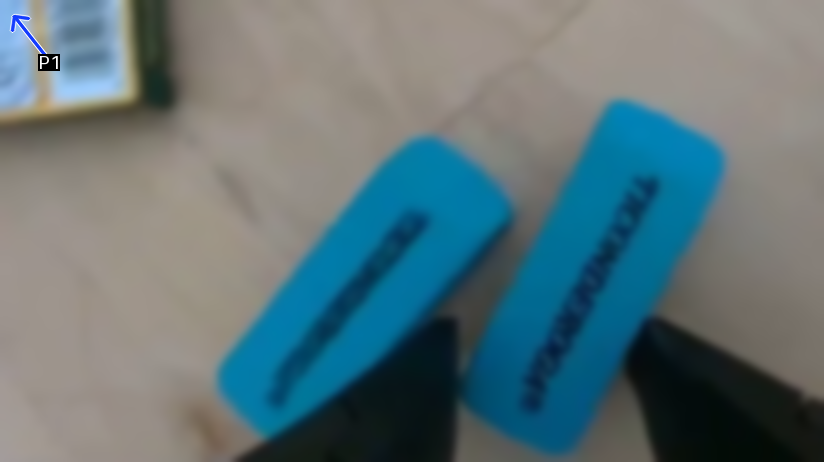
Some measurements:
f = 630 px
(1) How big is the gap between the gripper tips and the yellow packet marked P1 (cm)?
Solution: 9.7 cm
